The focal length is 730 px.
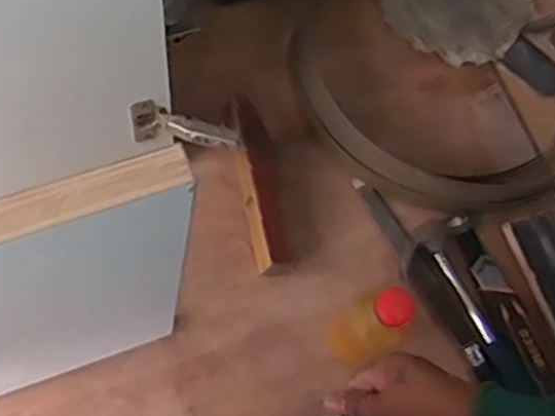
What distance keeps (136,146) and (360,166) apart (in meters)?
0.25

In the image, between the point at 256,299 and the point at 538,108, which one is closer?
the point at 256,299

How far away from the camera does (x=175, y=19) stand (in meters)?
0.77

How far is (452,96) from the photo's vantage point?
0.89m

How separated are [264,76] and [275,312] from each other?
271 millimetres

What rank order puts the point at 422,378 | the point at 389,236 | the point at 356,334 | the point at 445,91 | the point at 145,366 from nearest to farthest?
1. the point at 422,378
2. the point at 356,334
3. the point at 145,366
4. the point at 389,236
5. the point at 445,91

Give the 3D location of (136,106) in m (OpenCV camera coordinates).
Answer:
(-0.136, -0.098, 0.685)

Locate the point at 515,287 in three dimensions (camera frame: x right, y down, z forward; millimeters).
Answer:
(242, 78, 809)

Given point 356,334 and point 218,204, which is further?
point 218,204

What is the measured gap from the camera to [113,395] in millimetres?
727

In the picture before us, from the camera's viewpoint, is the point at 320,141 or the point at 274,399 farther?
the point at 320,141

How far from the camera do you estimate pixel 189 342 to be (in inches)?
29.53

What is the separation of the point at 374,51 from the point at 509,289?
1.005 feet

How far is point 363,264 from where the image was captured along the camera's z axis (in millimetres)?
803

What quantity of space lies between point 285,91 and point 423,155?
17.9 centimetres

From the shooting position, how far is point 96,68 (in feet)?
2.14

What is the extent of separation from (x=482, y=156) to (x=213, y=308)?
363 millimetres

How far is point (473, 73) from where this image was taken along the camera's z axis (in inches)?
35.35

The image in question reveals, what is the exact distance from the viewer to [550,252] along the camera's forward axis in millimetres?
823

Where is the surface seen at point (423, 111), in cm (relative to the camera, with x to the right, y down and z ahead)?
(16.8, -11.4, 87.1)

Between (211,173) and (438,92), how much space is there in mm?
306

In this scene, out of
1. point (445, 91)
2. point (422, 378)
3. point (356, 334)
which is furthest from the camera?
point (445, 91)

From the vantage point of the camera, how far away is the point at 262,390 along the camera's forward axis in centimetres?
76.1
